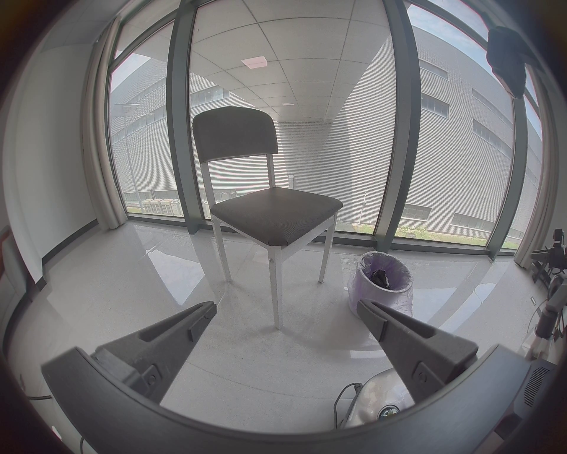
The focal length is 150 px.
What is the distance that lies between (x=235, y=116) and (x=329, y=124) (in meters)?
0.569

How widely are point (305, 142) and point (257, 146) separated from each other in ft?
1.285

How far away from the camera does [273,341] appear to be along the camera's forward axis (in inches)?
19.58

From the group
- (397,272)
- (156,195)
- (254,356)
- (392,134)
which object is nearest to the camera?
(254,356)

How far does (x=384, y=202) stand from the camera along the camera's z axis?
887 mm

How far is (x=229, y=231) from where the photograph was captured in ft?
3.961

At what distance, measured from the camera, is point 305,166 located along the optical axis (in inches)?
36.57

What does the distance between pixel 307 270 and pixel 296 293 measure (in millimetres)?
178

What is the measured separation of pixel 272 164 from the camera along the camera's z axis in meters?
0.735

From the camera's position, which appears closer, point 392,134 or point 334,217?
point 334,217

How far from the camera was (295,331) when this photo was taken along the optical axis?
0.536 m

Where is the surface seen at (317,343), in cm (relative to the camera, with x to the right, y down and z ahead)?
(13.0, 43.6, 48.7)

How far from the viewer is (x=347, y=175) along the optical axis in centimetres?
89.8

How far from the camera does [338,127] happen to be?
0.774 metres

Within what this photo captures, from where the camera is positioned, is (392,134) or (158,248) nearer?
(392,134)

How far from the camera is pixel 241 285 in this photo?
742 mm

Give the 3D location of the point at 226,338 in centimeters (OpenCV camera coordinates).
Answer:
(-22.2, 43.1, 49.6)

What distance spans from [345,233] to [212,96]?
1.367 m

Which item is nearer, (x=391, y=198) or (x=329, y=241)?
(x=329, y=241)

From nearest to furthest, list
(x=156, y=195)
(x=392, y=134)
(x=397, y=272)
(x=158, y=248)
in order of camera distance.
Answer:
(x=397, y=272) < (x=392, y=134) < (x=158, y=248) < (x=156, y=195)

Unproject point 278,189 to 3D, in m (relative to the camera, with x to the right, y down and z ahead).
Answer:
(-0.024, -0.174, 0.671)

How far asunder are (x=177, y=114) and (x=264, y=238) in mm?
1128

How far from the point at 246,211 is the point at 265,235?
140 millimetres
